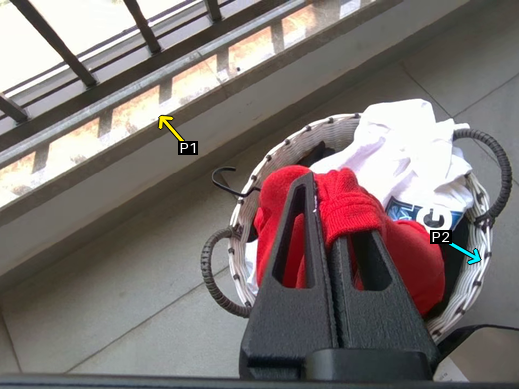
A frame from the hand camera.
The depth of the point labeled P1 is 26.9 inches.
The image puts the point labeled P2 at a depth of 18.2 inches.
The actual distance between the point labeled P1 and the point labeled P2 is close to 23.2 inches.
